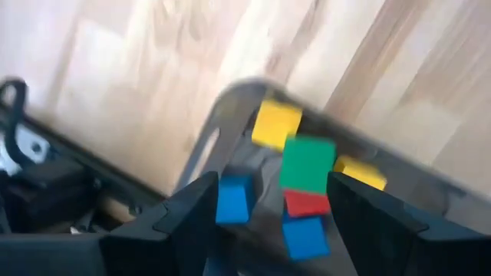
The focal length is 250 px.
Question: Estimate the width of the green cube seen at (309, 152): is it above 0.06 m? (yes/no)
Answer: No.

Question: Estimate the width of the yellow cube seen at (278, 115): is it below 0.01 m? (yes/no)
Answer: No.

Question: how far and which way, in camera directions (left/right, up/down, forward/back), is the green cube seen at (309, 152) from the blue cube seen at (235, 203)?
Answer: Right: 0.048 m; up: 0.042 m; back: 0.039 m.

Question: When the green cube seen at (309, 152) is moved to the red block seen at (308, 204), is the motion up or down in the image?
Answer: Down.

